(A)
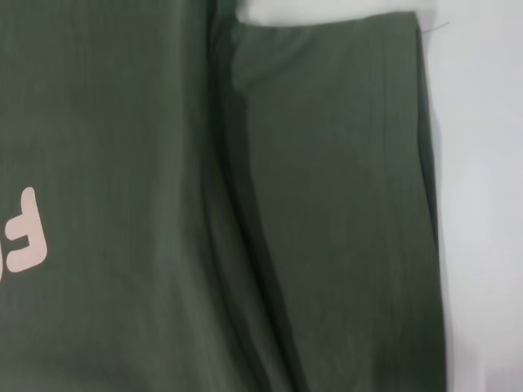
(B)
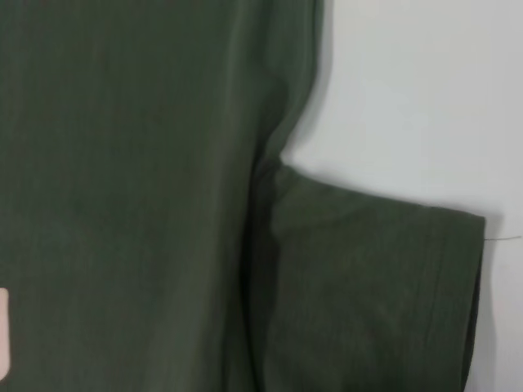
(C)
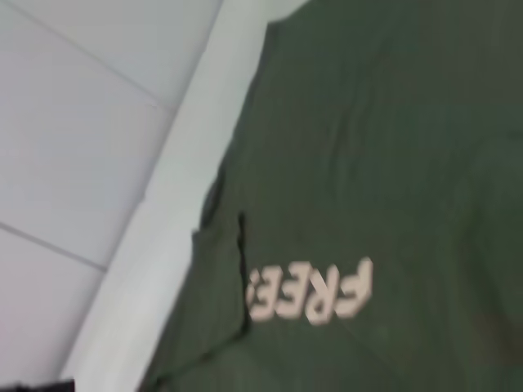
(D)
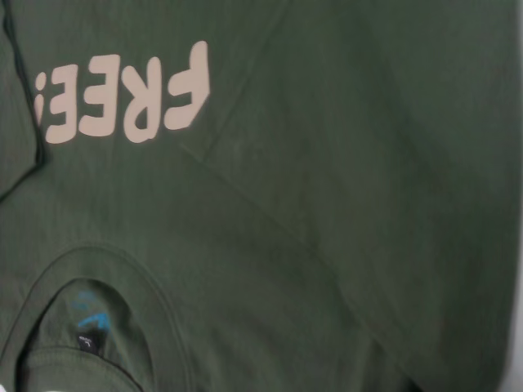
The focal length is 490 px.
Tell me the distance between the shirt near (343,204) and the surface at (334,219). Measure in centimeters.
0.8 centimeters
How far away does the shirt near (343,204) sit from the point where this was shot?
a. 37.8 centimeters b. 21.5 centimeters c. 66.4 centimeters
b
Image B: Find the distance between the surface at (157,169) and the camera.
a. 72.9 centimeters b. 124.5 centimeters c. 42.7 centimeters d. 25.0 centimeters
d
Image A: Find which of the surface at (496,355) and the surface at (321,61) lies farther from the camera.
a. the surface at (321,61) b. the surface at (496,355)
a
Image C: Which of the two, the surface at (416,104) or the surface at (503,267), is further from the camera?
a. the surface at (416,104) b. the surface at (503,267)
a
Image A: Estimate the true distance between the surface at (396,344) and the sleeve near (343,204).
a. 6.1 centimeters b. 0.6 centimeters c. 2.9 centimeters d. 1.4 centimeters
a
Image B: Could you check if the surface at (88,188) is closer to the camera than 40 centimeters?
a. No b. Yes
b
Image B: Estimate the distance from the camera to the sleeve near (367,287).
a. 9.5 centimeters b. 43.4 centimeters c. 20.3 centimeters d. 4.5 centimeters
c
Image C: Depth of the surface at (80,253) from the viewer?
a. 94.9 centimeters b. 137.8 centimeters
a
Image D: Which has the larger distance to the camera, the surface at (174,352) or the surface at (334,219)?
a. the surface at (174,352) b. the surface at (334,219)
a
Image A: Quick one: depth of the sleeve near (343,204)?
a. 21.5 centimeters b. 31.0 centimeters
a
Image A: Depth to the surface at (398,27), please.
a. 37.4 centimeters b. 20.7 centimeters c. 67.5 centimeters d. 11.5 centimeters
b
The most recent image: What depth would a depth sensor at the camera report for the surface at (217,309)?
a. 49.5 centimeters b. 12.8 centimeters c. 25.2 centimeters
c
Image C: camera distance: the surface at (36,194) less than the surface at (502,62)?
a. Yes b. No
b
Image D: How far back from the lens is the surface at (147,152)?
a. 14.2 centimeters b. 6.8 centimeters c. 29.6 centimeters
c
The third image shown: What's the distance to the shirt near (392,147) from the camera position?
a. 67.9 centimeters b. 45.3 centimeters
b
